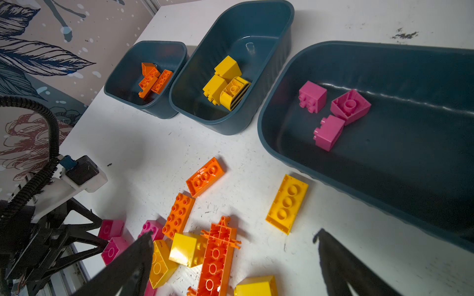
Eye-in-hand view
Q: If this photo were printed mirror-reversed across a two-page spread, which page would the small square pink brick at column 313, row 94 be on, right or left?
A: left
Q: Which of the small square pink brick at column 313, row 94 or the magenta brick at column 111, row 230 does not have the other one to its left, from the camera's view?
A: the magenta brick
